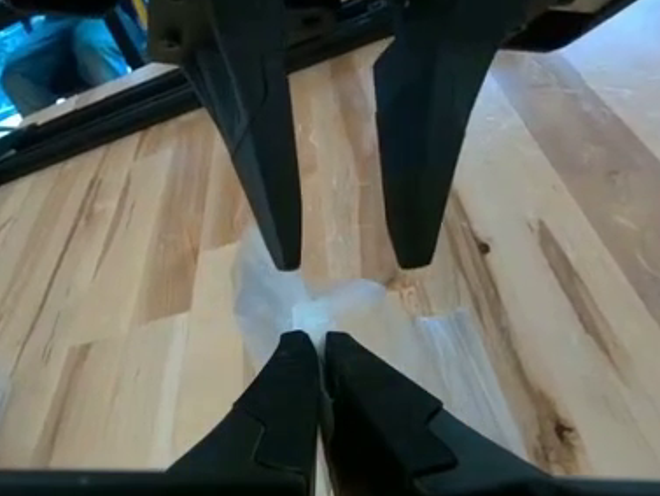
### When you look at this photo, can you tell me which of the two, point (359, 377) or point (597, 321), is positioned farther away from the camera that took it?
That's point (597, 321).

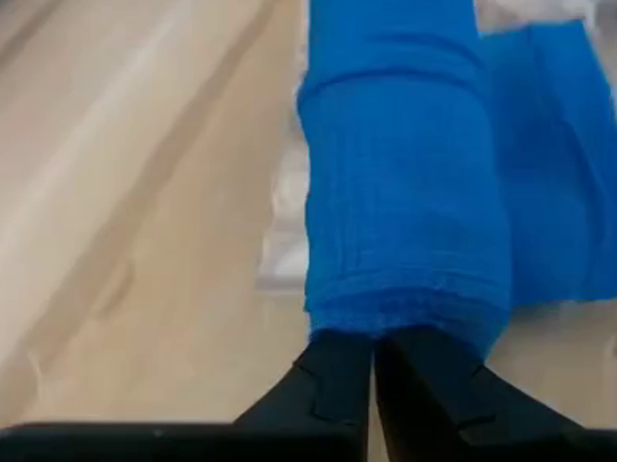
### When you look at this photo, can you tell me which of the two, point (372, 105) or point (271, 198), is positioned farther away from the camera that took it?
That's point (271, 198).

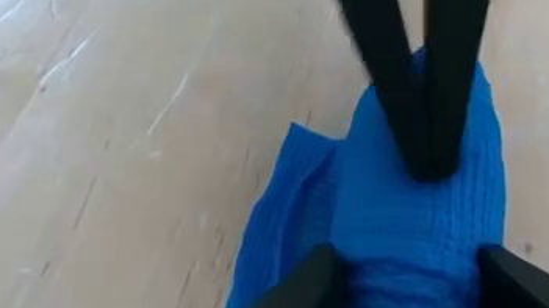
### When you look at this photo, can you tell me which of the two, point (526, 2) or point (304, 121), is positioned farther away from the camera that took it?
That's point (526, 2).

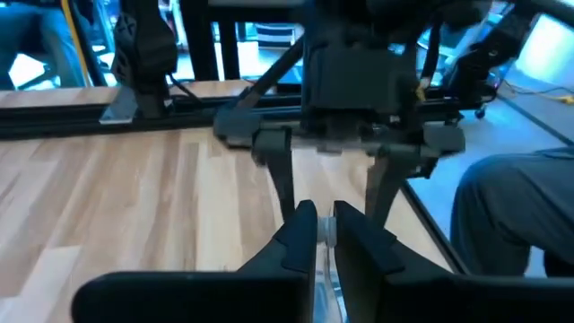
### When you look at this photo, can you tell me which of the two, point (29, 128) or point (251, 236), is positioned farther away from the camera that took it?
That's point (29, 128).

